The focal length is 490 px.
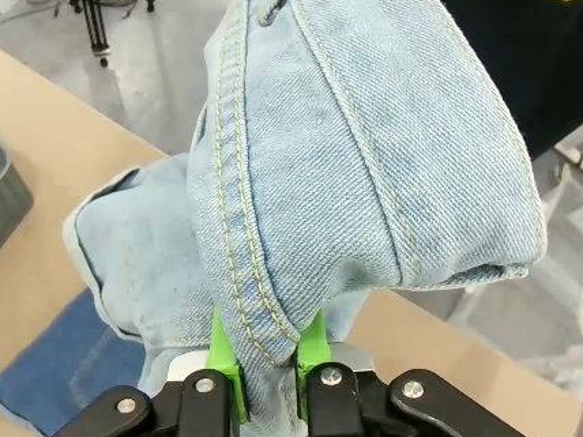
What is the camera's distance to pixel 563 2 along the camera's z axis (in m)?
0.325

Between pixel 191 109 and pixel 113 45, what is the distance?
16.17 inches

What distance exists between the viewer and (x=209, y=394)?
101 millimetres

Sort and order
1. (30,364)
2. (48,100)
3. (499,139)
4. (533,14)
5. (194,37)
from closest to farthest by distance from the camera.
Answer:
(499,139) < (533,14) < (30,364) < (48,100) < (194,37)

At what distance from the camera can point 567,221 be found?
171.6 cm

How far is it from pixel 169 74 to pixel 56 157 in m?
1.126

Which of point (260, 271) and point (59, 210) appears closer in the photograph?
point (260, 271)

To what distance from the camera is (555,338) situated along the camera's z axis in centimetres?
155.8

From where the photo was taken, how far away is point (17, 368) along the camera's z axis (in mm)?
501

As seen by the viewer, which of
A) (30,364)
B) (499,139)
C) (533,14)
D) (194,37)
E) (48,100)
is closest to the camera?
(499,139)

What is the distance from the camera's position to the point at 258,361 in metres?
0.117

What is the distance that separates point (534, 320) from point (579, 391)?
1.110ft

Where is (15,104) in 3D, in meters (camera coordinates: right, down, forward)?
(-0.406, -0.164, 0.639)

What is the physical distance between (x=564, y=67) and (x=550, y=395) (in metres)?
0.492

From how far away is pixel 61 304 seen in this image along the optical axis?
57.1 cm

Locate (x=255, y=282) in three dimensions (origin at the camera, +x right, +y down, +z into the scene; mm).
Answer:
(-8, 15, 114)

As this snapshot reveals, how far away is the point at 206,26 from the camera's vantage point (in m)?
1.753

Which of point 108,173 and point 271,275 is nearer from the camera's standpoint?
point 271,275

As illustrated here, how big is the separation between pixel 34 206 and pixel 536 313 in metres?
1.576

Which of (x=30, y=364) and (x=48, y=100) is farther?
(x=48, y=100)

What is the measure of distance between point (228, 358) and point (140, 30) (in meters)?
1.834

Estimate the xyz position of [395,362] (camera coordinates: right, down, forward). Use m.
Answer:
(0.134, 0.187, 0.616)

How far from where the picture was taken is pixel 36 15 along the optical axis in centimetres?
165.8
